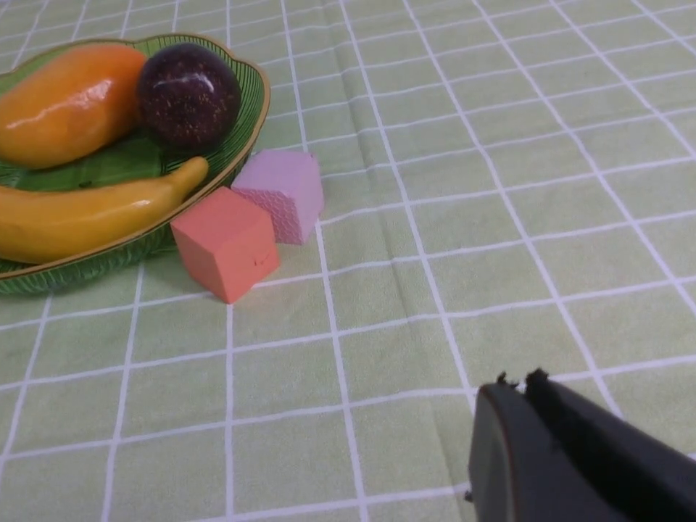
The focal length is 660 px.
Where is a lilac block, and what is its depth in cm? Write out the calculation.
Location: (282, 192)
Opposite edges: (255, 153), (316, 222)
Size in the image = √((316 − 255)² + (222 − 153)²) = 92 px
Actual size ≈ 4.8 cm
Distance = focal length × actual size ÷ size in the image = 660 × 4.8 ÷ 92 = 34.4 cm
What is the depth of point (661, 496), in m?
0.078
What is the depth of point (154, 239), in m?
0.324
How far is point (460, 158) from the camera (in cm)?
36.4
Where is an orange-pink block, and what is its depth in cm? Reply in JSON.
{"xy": [225, 242], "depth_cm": 29.5}
